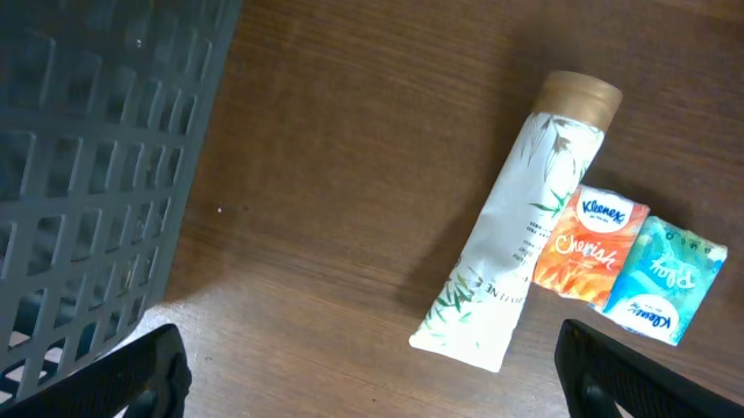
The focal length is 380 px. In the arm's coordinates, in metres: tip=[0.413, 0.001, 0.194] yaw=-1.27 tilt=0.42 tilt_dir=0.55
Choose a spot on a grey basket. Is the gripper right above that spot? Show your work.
Grey basket: at (112, 63)
Where the gripper would land: (399, 240)
Gap right in the picture ~ -0.128 m
Gap up in the picture ~ 0.096 m
Picture right, in the arm's axes = (cos(yaw), sin(yaw)) = (cos(-1.27), sin(-1.27)) = (0.296, -0.955)
Picture up, in the arm's axes = (-sin(yaw), cos(yaw)) = (0.955, 0.296)
Move = gap right * picture right + gap up * picture up = -0.128 * (0.296, -0.955) + 0.096 * (0.955, 0.296) = (0.054, 0.151) m
Goal = tip + move = (0.413, 0.001) + (0.054, 0.151) = (0.467, 0.152) m
Distance to move = sqrt(0.054**2 + 0.151**2) = 0.160 m
Lined up (within 0.02 m)? 0.160 >= 0.02, so no
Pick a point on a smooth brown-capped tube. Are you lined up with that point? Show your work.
Smooth brown-capped tube: at (577, 96)
Where the gripper would land: (399, 240)
Gap right in the picture ~ 0.111 m
Gap up in the picture ~ 0.098 m
Picture right, in the arm's axes = (cos(yaw), sin(yaw)) = (cos(-1.27), sin(-1.27)) = (0.296, -0.955)
Picture up, in the arm's axes = (-sin(yaw), cos(yaw)) = (0.955, 0.296)
Move = gap right * picture right + gap up * picture up = 0.111 * (0.296, -0.955) + 0.098 * (0.955, 0.296) = (0.126, -0.077) m
Goal = tip + move = (0.413, 0.001) + (0.126, -0.077) = (0.539, -0.076) m
Distance to move = sqrt(0.126**2 + (-0.077)**2) = 0.148 m
Lined up (within 0.02 m)? 0.148 >= 0.02, so no
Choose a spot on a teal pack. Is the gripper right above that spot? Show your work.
Teal pack: at (675, 260)
Where the gripper would land: (399, 240)
Gap right in the picture ~ 0.184 m
Gap up in the picture ~ -0.006 m
Picture right, in the arm's axes = (cos(yaw), sin(yaw)) = (cos(-1.27), sin(-1.27)) = (0.296, -0.955)
Picture up, in the arm's axes = (-sin(yaw), cos(yaw)) = (0.955, 0.296)
Move = gap right * picture right + gap up * picture up = 0.184 * (0.296, -0.955) + (-0.006) * (0.955, 0.296) = (0.049, -0.177) m
Goal = tip + move = (0.413, 0.001) + (0.049, -0.177) = (0.462, -0.176) m
Distance to move = sqrt(0.049**2 + (-0.177)**2) = 0.184 m
Lined up (within 0.02 m)? 0.184 >= 0.02, so no
